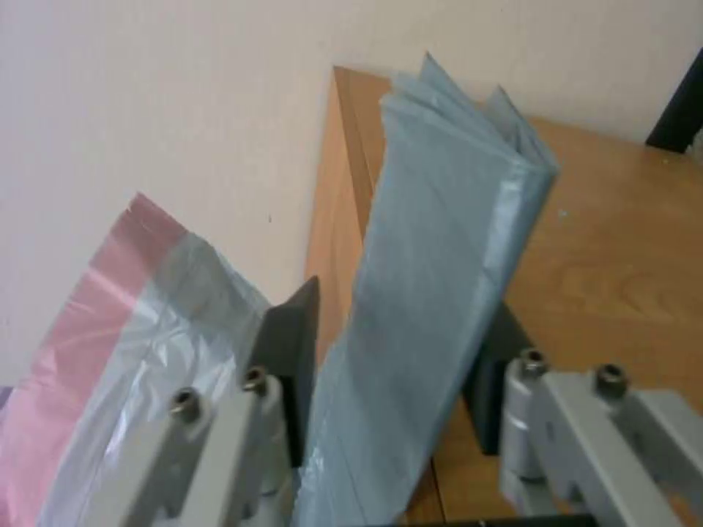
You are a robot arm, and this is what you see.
Prompt: In this picture, how far from the camera is the spot at (586,230), in centimeters?
Response: 27.1cm

Prompt: How far does the spot at (298,32) lie from the point of view of this shot, in centimeters?
Response: 33.5cm

Prompt: What distance is the spot at (59,202) from the camera at, in centimeters?
Response: 36.8cm

